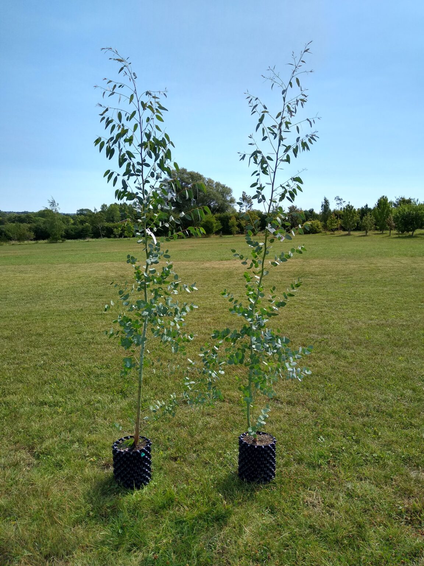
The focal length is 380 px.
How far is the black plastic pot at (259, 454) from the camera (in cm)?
284.4
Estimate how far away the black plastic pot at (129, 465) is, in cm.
282.2
